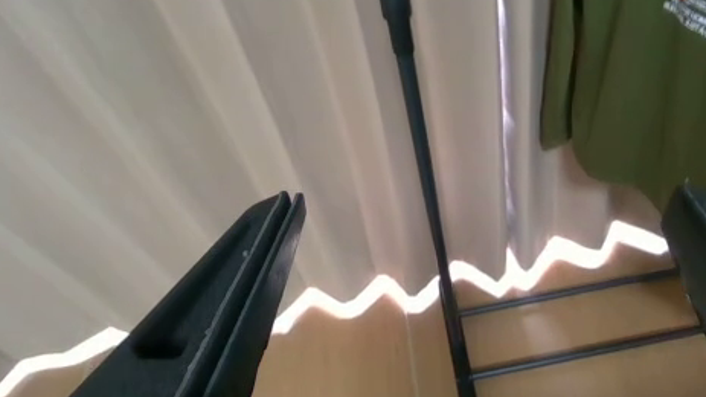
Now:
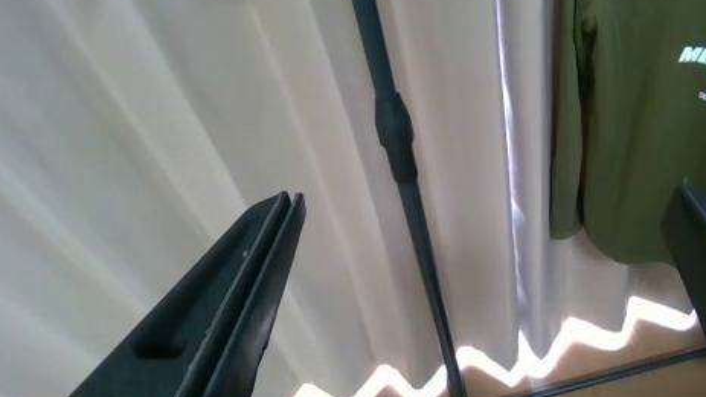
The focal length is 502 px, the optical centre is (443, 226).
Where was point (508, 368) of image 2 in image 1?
[496, 279]
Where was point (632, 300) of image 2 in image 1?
[613, 223]
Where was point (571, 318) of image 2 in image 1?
[555, 237]
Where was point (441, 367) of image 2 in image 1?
[435, 278]
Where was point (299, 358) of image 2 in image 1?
[306, 261]
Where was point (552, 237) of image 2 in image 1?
[541, 148]
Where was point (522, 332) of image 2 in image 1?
[510, 245]
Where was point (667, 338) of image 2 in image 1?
[641, 259]
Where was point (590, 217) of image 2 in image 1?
[576, 132]
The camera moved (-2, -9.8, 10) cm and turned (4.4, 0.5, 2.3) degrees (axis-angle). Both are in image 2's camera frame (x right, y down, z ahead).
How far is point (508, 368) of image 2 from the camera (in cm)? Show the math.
Same point in image 1: (496, 279)
Lens distortion: small
With the camera's turn undone = (496, 279) rotated by (-4.4, -0.5, -2.3) degrees = (495, 316)
Shift in y = 316 - 368 = -52 px
Pixels from centre = 316 - 226 = 90 px
Depth = (focal length · move down - pixels from centre · move ahead) / shift = (502 · (-9.8) - 90 · 10) / (-52) = (-4919.6 - 900) / (-52) = -5819.6 / (-52) = 111.9 cm
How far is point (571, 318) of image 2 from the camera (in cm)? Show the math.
Same point in image 1: (555, 237)
Lens distortion: small
With the camera's turn undone = (555, 237) rotated by (-4.4, -0.5, -2.3) degrees = (552, 271)
Shift in y = 271 - 318 = -47 px
Pixels from centre = 271 - 226 = 45 px
Depth = (focal length · move down - pixels from centre · move ahead) / shift = (502 · (-9.8) - 45 · 10) / (-47) = (-4919.6 - 450) / (-47) = -5369.6 / (-47) = 114.2 cm
